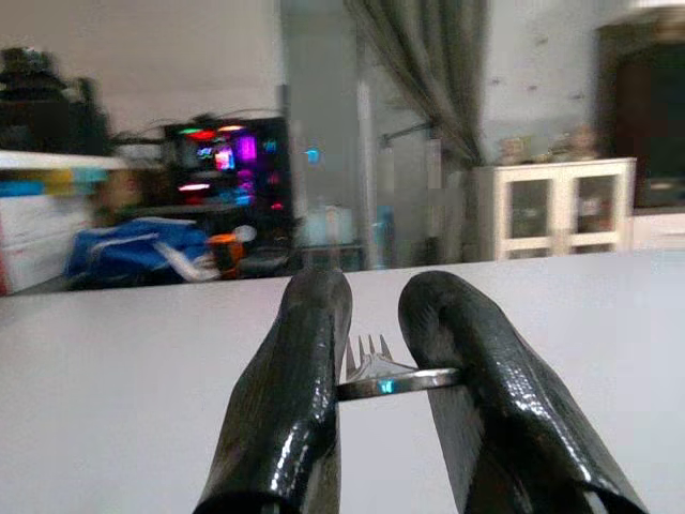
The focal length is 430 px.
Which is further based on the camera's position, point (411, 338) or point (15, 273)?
point (15, 273)

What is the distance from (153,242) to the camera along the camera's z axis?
0.994 m

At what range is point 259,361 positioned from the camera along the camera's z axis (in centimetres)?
6.8

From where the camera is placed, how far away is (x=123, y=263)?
979 mm

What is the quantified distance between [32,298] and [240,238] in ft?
1.629

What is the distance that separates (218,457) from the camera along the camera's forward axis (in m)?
0.058

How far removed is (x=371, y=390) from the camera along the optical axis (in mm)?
65

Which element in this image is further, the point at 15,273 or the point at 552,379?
the point at 15,273

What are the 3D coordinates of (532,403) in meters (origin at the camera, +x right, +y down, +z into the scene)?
(0.026, 0.021, 0.060)

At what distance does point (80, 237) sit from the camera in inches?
39.51

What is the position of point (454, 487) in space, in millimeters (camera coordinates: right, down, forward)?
(21, 44, 81)

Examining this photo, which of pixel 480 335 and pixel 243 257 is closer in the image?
pixel 480 335

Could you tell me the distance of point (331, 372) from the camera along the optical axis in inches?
2.60

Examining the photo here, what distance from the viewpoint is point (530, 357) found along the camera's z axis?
0.223 ft

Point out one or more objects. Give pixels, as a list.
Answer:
- fork (369, 359)

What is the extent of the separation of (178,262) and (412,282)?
0.969 m

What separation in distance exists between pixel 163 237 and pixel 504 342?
1.071 metres

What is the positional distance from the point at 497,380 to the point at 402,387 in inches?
0.54
